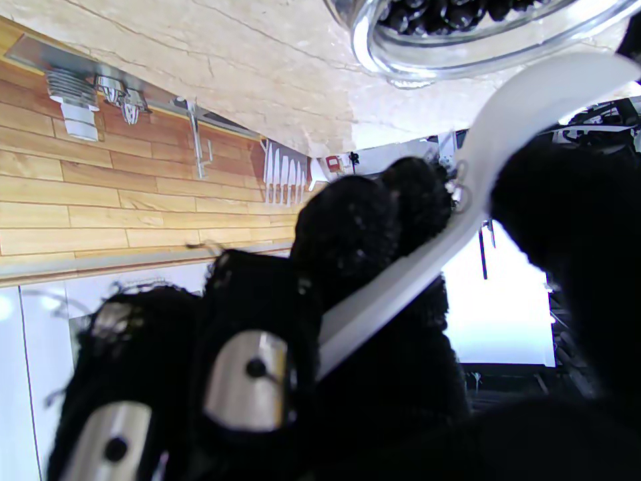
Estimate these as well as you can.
In this image, the spoon at pixel <467, 201> is behind pixel <243, 355> by roughly 3.2cm.
Taking depth into account, the spoon at pixel <467, 201> and pixel <380, 215> are 2.5cm apart.
In camera coordinates, pixel <380, 215> has a depth of 7.7cm.
Pixel <381, 244> lies at roughly 7.7cm from the camera.
Pixel <201, 133> lies at roughly 66.8cm from the camera.
Of pixel <148, 237> and pixel <218, 331>, the camera is farther from pixel <148, 237>.
